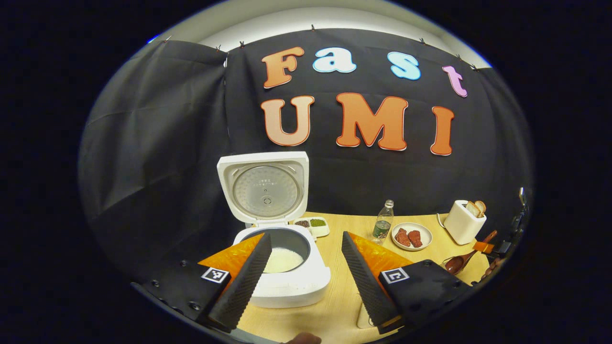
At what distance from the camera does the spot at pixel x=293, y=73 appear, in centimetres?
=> 66.2 cm or so.
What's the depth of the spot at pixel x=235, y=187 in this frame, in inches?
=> 15.1 in.
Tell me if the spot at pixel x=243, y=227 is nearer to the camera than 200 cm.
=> Yes
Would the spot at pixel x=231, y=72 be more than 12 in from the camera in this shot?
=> Yes
